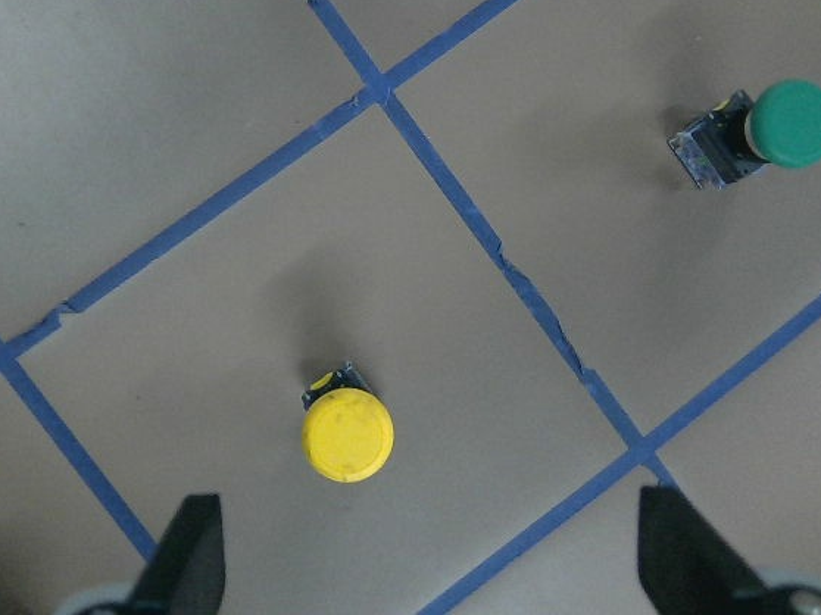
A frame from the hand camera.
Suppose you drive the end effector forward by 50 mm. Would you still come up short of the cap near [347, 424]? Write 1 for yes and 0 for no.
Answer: 1
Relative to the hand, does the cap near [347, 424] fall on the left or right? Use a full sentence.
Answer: To grasp the cap near [347, 424], the jaws have to slide left.
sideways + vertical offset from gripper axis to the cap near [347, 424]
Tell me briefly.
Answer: Move the gripper 23 mm left and 23 mm down.
